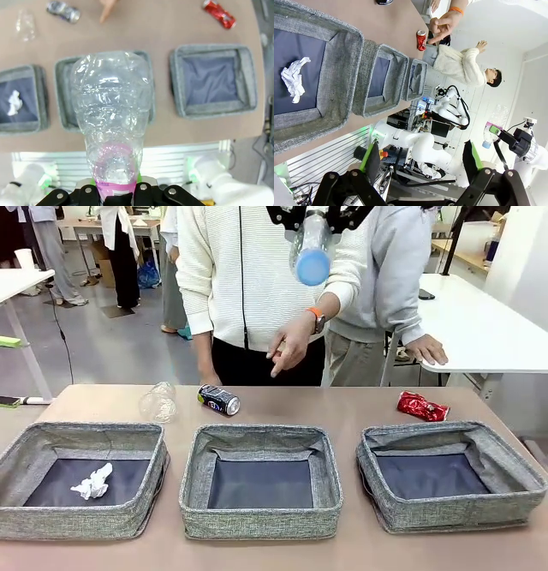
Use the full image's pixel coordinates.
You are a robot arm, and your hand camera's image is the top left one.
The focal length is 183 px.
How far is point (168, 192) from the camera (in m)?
0.099
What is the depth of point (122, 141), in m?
0.111
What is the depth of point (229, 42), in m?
0.526
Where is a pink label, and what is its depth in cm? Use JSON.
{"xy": [117, 189], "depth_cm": 10.6}
